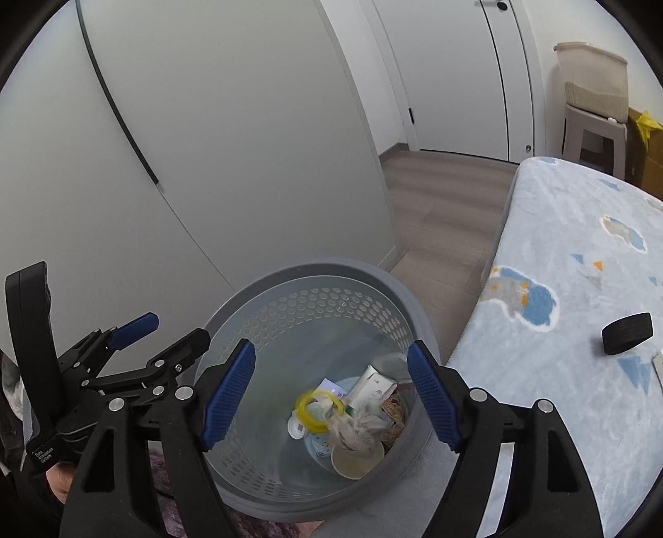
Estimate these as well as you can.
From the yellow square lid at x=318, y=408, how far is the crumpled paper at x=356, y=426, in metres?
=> 0.085 m
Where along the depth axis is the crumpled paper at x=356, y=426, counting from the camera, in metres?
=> 0.302 m
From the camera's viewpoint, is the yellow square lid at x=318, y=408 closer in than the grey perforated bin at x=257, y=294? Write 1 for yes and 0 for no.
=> 0
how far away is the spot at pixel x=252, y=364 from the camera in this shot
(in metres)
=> 0.111 m
